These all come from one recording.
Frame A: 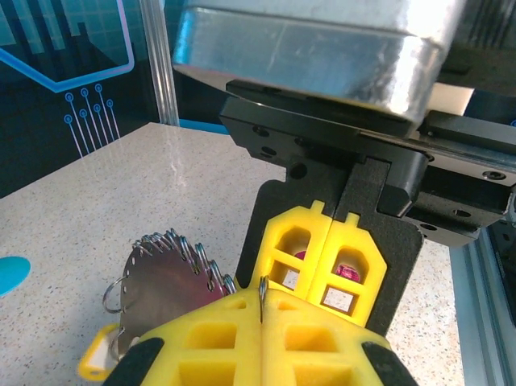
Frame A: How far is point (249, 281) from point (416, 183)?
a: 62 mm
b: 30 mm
a
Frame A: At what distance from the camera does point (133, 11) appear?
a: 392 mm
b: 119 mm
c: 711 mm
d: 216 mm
c
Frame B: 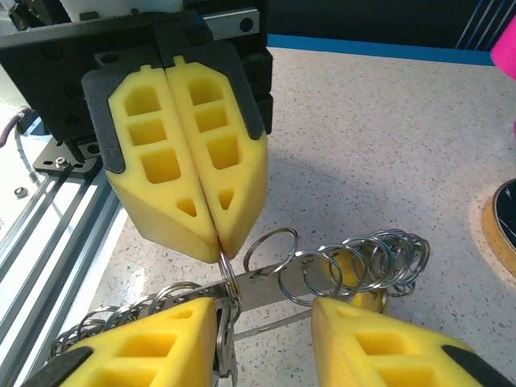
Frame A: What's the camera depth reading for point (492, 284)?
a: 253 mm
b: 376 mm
b
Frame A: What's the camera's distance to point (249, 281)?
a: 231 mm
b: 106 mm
b
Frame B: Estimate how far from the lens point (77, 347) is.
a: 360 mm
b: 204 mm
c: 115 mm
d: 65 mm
d
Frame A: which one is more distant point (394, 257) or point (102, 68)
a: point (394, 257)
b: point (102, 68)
b
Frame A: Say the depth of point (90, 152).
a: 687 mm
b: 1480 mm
a
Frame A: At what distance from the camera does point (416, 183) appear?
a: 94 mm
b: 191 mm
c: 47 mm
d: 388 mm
a
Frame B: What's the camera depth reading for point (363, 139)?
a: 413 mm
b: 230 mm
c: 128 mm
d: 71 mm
a
